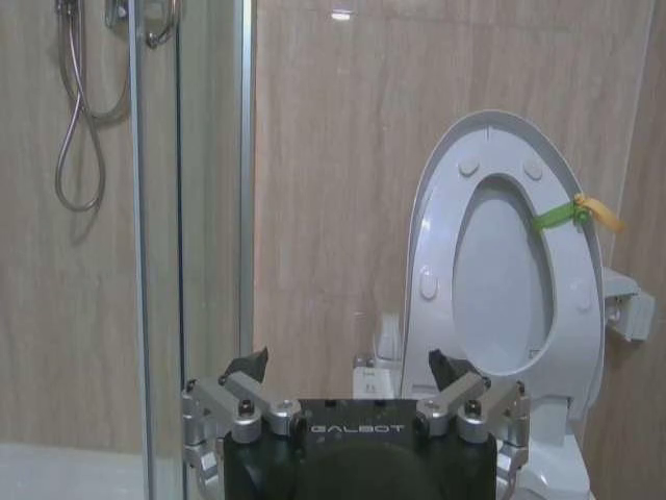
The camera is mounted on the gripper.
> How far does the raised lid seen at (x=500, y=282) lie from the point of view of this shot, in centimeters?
Approx. 72.0 cm
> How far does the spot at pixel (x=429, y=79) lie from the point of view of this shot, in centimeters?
Approx. 94.0 cm
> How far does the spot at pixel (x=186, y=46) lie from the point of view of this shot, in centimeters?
Approx. 62.9 cm
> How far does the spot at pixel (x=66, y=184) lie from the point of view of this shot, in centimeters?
Approx. 100.3 cm
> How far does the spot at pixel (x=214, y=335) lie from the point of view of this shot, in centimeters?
Approx. 90.6 cm
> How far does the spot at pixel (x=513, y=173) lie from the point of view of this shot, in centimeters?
Approx. 68.5 cm
